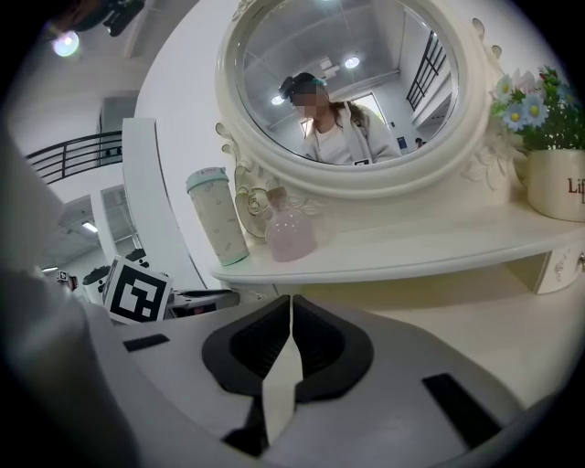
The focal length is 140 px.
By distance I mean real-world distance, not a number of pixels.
<question>Next, the distance between the point at (x=230, y=126) and the point at (x=234, y=208). Reply in plain English.</question>
<answer>Close to 7.3 in.</answer>
<question>Next, the distance between the point at (x=305, y=186) and the point at (x=191, y=297). Reply in plain English.</question>
<answer>Close to 10.0 in.</answer>
<question>Next, the distance between the point at (x=292, y=211) and the point at (x=391, y=310). Reply in plain English.</question>
<answer>Close to 7.9 in.</answer>
<question>Is the point at (x=405, y=199) less than 4 in from the camera?</question>
<answer>no</answer>
<question>Report the depth value at the point at (x=230, y=126). Reply in plain English.</question>
<answer>About 9.7 in.</answer>
